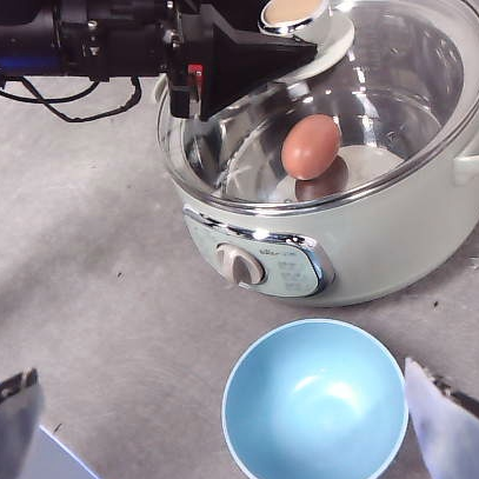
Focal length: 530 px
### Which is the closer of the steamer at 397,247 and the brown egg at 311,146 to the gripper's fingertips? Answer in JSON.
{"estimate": "steamer"}

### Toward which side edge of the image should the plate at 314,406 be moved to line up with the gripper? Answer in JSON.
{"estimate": "left"}

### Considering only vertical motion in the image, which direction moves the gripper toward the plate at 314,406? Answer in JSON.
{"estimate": "down"}

